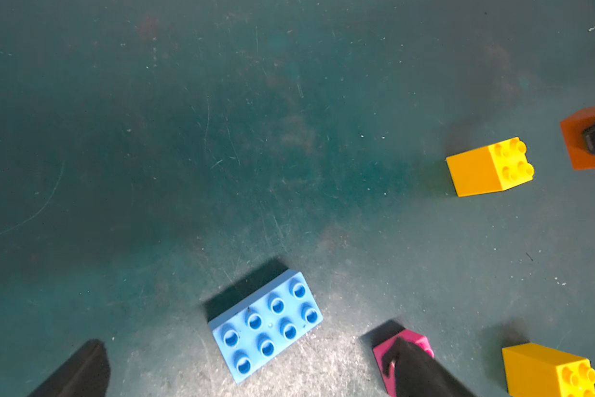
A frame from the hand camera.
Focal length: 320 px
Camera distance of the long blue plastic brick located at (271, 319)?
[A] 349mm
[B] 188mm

B

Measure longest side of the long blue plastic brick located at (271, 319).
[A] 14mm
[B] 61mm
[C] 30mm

B

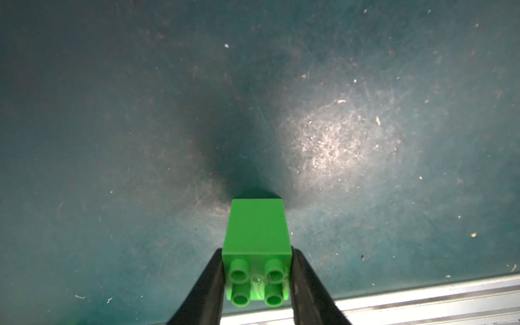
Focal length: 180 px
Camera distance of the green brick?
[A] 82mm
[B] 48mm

A

